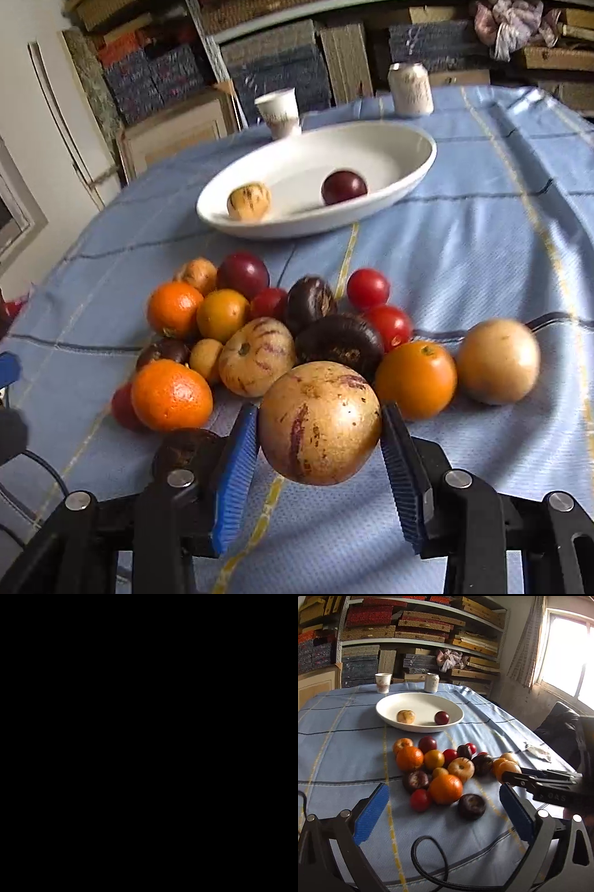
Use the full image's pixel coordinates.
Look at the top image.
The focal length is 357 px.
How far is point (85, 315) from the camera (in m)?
0.33
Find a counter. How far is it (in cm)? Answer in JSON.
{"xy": [579, 252], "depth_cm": 20.1}
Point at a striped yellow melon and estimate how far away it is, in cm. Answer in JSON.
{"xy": [319, 423], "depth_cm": 10.7}
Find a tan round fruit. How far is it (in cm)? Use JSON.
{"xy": [499, 362], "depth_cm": 14.7}
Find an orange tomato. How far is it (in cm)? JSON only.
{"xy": [415, 380], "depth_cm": 14.7}
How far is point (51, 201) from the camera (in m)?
1.11
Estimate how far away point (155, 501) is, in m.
0.07
